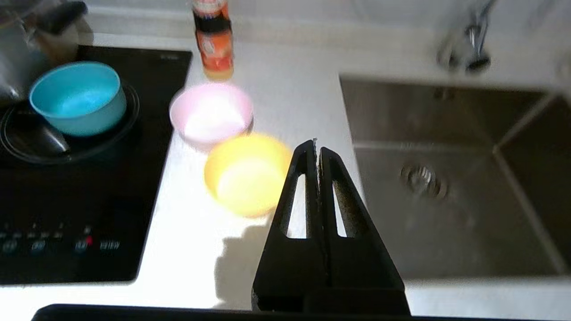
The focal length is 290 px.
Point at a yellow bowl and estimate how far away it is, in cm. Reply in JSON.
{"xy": [246, 166], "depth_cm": 42.4}
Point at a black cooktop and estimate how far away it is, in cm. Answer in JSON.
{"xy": [78, 194], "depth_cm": 37.8}
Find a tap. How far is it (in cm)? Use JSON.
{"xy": [462, 55], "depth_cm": 58.2}
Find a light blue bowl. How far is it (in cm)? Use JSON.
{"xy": [78, 99], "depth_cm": 45.3}
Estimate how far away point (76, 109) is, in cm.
45.0
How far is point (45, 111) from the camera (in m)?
0.40
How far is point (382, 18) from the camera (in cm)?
62.0
